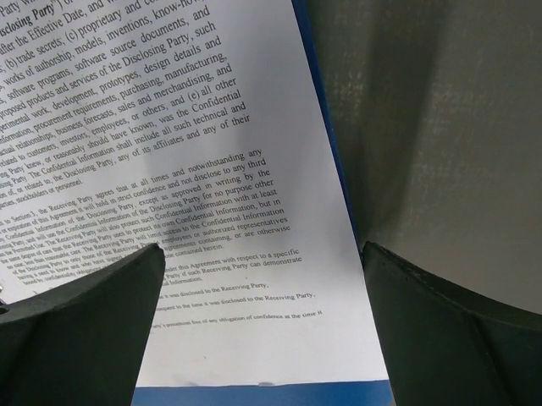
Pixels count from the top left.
Let me know the depth of point (133, 85). Report lengths in cm. Number only.

12.1

Let me know the depth of point (385, 170). Report lengths in cm. Number only.

13.3

Let me know the depth of point (335, 114). Report lengths in cm. Number only.

12.2

Let me know the depth of point (152, 162). Report lengths in cm. Number only.

13.8

